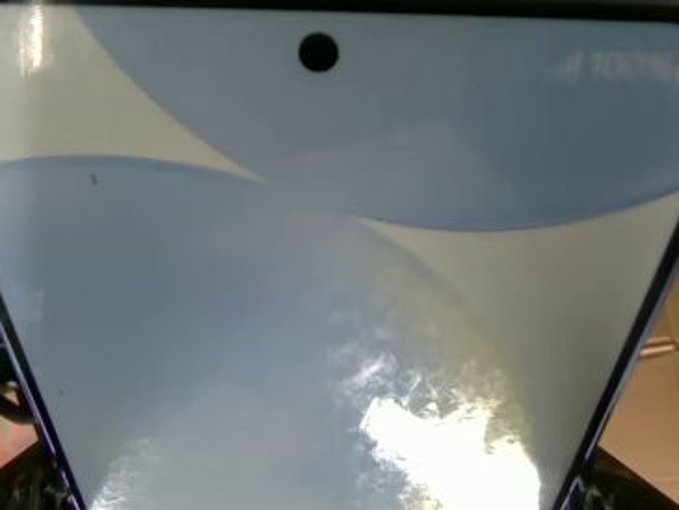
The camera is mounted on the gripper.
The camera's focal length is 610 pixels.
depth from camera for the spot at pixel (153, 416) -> 80 mm
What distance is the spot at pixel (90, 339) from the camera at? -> 72 mm
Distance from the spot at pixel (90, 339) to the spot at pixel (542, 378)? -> 56 mm
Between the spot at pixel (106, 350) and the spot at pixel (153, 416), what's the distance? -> 13 mm
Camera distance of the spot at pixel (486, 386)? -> 76 mm
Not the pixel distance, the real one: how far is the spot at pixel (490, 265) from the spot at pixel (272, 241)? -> 24 mm
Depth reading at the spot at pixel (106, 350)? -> 73 mm
